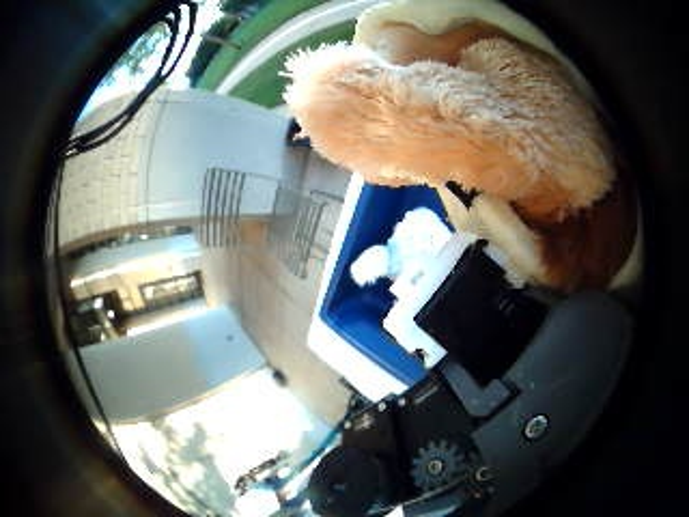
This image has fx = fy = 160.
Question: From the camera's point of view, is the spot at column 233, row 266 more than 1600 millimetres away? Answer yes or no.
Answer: Yes

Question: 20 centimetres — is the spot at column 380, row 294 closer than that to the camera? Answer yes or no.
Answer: No

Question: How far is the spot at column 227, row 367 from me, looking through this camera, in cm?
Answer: It's about 223.9 centimetres away.

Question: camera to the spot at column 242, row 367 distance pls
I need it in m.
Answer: I'd say 2.374 metres.

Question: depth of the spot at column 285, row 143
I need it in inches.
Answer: The camera is 42.7 inches from the spot at column 285, row 143.

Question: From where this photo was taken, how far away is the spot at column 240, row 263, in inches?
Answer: Looks like 98.1 inches.

